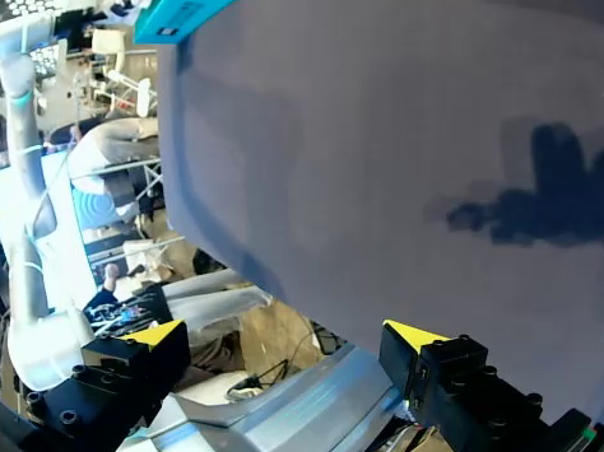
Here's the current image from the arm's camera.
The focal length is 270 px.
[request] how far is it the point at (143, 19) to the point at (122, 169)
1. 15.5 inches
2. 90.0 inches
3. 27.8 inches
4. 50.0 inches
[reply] 2
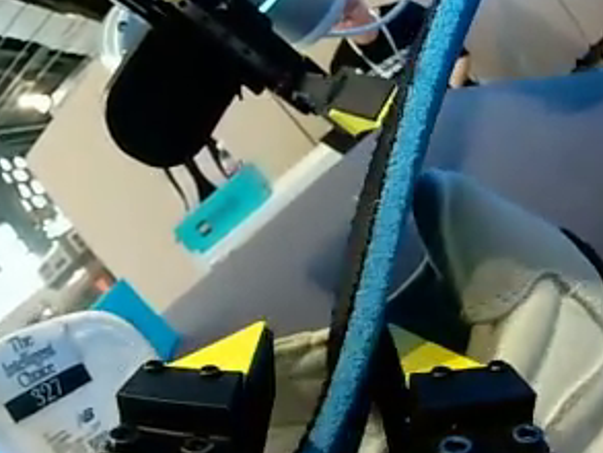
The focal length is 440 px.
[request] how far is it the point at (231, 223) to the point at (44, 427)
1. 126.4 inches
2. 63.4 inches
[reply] 2
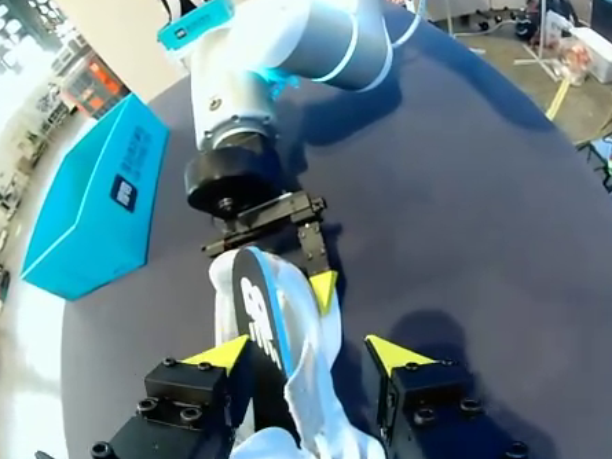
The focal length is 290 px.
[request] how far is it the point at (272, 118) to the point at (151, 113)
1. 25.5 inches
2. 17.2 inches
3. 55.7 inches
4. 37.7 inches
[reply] 2
